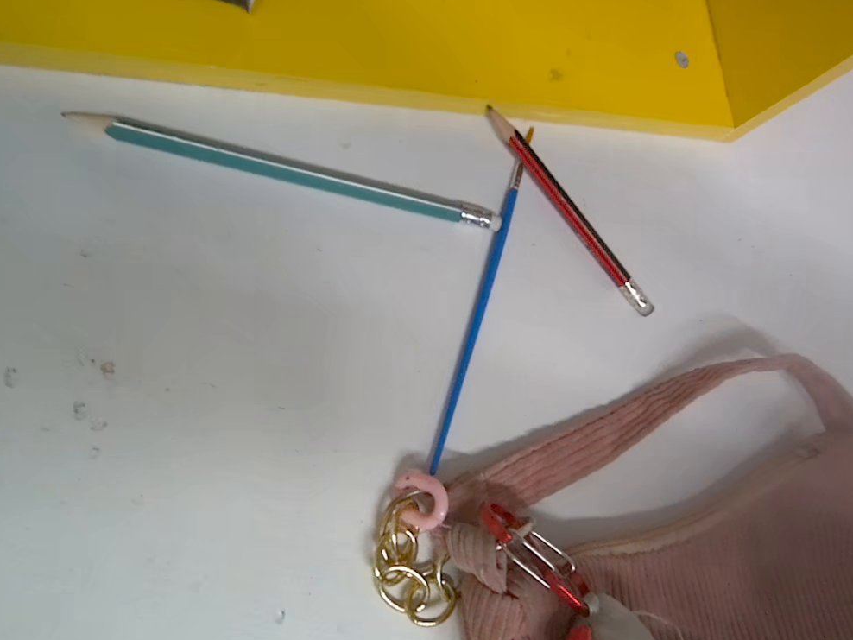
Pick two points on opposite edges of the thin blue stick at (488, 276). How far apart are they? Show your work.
Real size: about 13.8 cm
Endpoints: (432, 473), (520, 165)
Apparent size = sqrt((520 - 432)^2 + (473 - 165)^2) = 320 px
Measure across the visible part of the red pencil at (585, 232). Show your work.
Real size: about 11.9 cm
Endpoints: (487, 107), (649, 313)
Apparent size = sqrt((649 - 487)^2 + (313 - 107)^2) = 262 px
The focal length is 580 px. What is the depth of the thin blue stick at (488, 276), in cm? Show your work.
Distance = focal length * real size / apparent size = 580 * 13.8 / 320 = 25.0 cm
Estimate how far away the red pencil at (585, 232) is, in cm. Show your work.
Distance = focal length * real size / apparent size = 580 * 11.9 / 262 = 26.3 cm
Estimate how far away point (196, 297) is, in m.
0.207
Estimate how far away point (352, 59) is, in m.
0.238
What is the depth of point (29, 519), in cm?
17.8
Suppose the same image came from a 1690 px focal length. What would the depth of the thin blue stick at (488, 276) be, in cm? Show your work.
Distance = focal length * real size / apparent size = 1690 * 13.8 / 320 = 72.9 cm
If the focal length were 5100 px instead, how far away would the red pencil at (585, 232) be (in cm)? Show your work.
Distance = focal length * real size / apparent size = 5100 * 11.9 / 262 = 231.6 cm
